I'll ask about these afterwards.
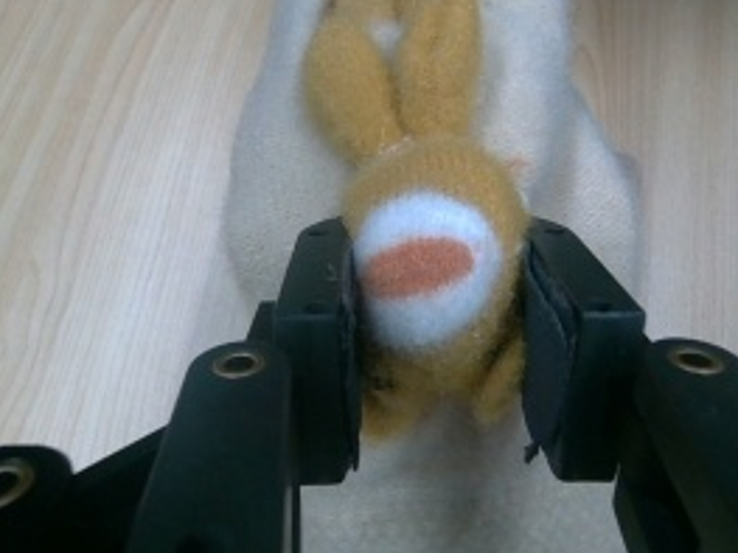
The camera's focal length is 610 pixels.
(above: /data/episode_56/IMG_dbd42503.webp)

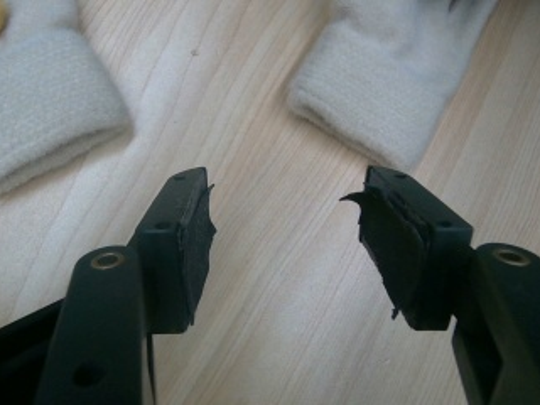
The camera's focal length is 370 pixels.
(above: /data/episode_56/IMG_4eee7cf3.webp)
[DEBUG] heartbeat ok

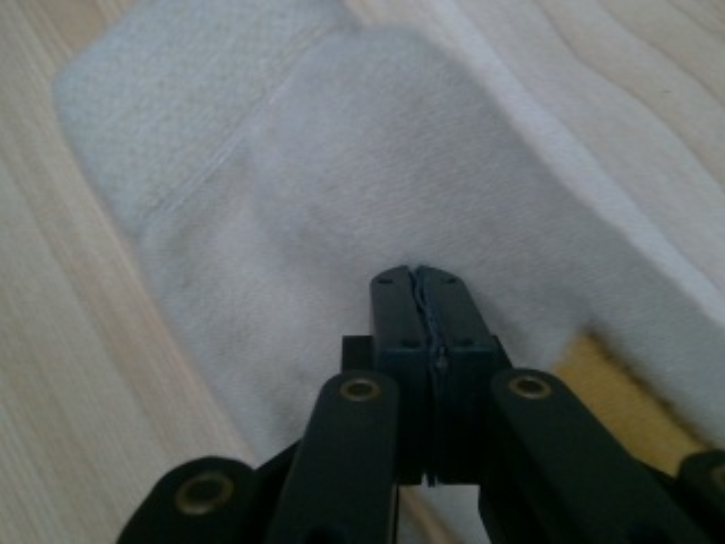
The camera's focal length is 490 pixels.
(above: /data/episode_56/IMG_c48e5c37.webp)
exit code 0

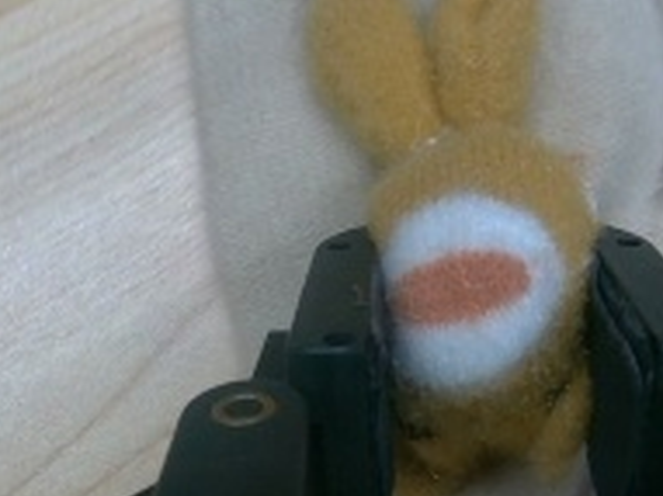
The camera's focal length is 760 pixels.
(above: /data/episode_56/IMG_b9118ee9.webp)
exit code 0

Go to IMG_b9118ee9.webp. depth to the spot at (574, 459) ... 9cm.
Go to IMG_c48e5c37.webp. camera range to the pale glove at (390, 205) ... 11cm.
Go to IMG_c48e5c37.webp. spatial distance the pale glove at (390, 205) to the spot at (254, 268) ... 3cm.
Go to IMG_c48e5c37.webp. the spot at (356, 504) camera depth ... 5cm.
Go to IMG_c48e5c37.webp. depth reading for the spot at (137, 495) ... 13cm.
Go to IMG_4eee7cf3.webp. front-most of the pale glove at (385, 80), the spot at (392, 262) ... The spot at (392, 262).
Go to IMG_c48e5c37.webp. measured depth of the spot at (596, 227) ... 12cm.
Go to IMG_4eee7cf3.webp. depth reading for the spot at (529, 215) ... 21cm.
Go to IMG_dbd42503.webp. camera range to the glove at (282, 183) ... 15cm.
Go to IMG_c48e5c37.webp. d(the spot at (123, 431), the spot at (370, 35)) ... 12cm.
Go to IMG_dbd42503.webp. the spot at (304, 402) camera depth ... 8cm.
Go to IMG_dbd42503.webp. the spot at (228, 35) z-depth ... 32cm.
